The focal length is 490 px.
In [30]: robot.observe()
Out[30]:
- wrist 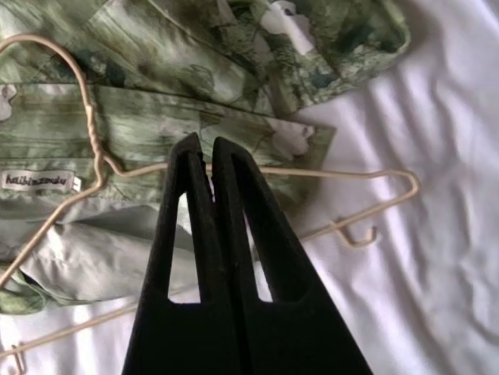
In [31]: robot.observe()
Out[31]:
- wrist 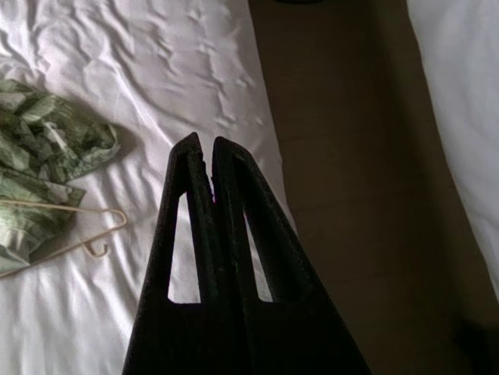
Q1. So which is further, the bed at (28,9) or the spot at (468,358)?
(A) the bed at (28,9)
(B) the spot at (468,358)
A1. B

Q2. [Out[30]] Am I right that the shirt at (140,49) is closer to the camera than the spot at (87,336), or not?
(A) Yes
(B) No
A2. A

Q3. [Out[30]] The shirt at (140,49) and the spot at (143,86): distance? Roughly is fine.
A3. 26 millimetres.

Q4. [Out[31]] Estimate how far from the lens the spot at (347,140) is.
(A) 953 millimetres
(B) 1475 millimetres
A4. B

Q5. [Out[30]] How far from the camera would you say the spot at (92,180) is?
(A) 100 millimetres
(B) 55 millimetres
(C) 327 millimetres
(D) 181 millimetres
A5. C

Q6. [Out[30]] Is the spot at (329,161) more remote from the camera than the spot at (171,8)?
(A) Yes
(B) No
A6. A

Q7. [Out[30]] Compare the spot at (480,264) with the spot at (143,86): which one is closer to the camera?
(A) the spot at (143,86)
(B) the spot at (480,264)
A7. A

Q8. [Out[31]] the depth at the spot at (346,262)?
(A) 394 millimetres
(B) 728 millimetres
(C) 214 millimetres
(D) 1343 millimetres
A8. D

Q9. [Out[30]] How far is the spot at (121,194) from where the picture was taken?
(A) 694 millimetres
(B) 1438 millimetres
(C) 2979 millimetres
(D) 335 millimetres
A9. D

